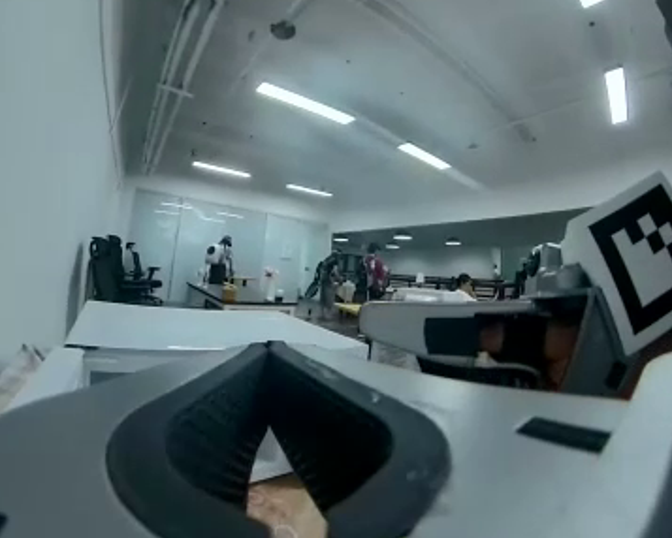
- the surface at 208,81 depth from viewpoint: 3.11 meters
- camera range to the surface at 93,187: 1.59 meters
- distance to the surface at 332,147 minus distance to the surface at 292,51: 2.68 meters
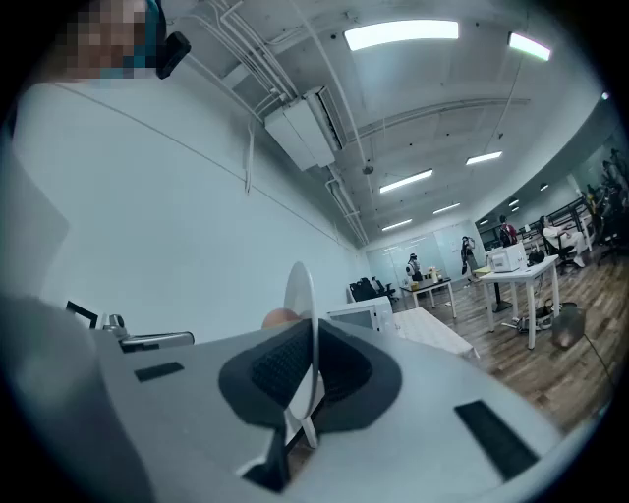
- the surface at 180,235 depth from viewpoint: 0.57 meters
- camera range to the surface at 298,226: 1.78 meters
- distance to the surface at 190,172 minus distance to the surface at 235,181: -0.34 meters
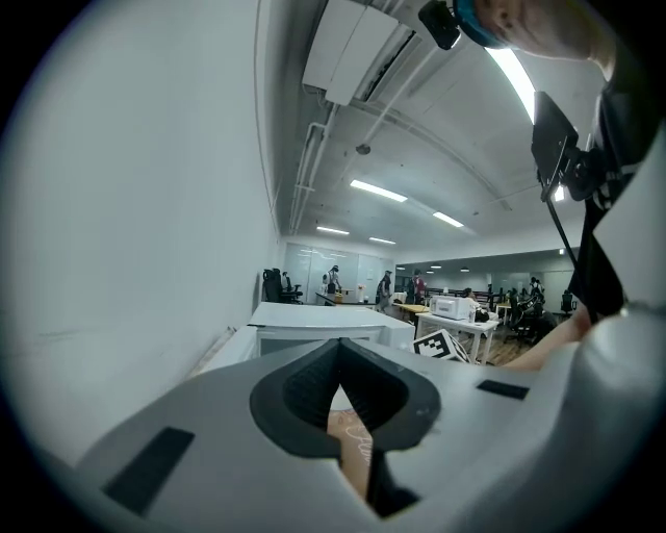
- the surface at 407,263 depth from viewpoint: 5.53 meters
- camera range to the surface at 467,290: 3.07 meters
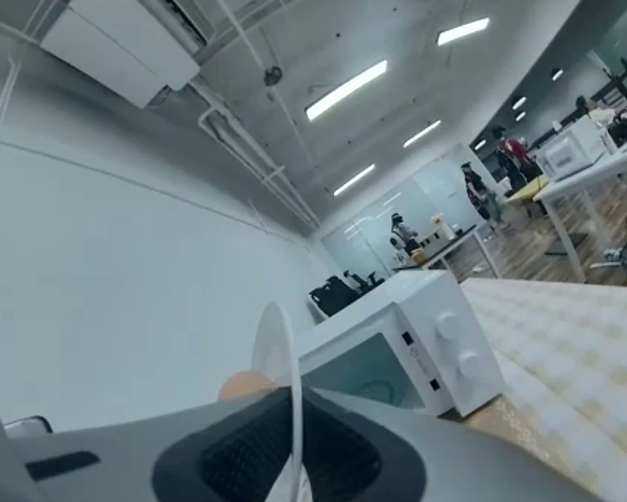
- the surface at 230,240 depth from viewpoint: 1.67 meters
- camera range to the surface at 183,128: 2.11 meters
